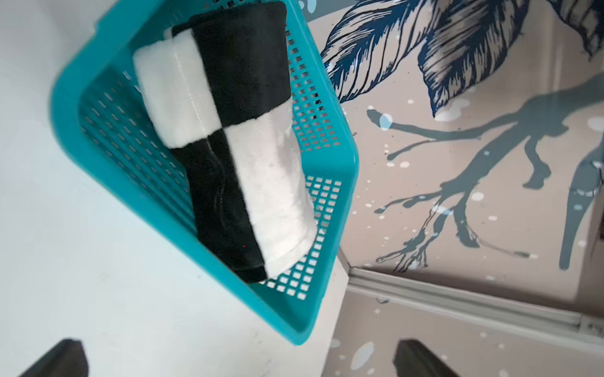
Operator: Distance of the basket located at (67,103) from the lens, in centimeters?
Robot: 14.5 cm
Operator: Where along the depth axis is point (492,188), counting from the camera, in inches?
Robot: 20.3 in
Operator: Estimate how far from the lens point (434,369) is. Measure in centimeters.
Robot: 8.9 cm
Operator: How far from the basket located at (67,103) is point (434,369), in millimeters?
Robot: 181 mm
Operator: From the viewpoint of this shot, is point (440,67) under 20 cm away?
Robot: no
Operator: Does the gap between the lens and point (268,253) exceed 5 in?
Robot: yes
